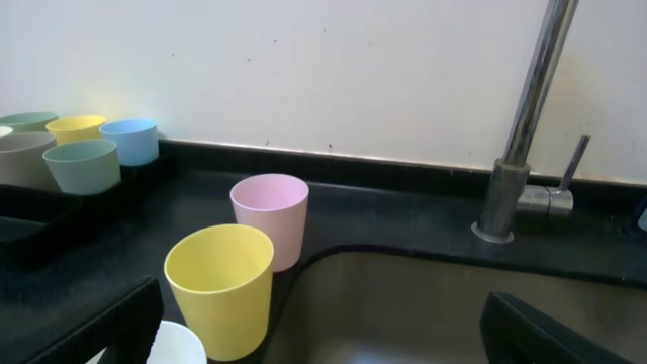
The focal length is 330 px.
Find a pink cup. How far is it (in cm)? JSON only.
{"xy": [268, 195], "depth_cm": 35.9}
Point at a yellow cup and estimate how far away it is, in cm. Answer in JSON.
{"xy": [218, 261], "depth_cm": 27.5}
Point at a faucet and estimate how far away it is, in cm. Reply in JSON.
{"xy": [511, 196], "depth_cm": 37.6}
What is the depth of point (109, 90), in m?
0.55
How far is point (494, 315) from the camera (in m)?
0.09
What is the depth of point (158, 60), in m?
0.51
